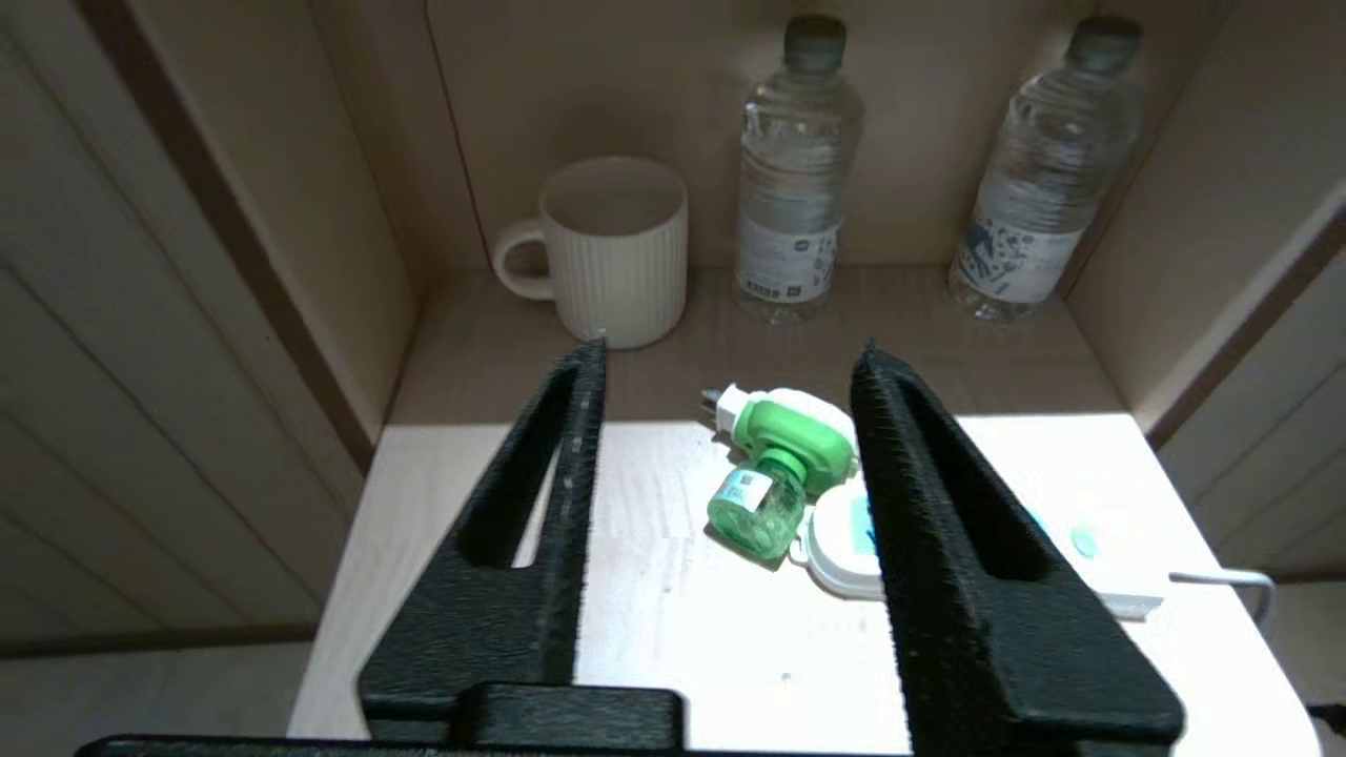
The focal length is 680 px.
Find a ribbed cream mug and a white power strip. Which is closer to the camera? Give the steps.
Ribbed cream mug: at (615, 247), depth ≈ 38.9 cm
White power strip: at (1118, 572), depth ≈ 32.0 cm
Depths: 32.0 < 38.9
Closer to the camera: white power strip
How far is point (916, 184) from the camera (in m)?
0.46
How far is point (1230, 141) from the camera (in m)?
0.34
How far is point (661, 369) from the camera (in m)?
0.44
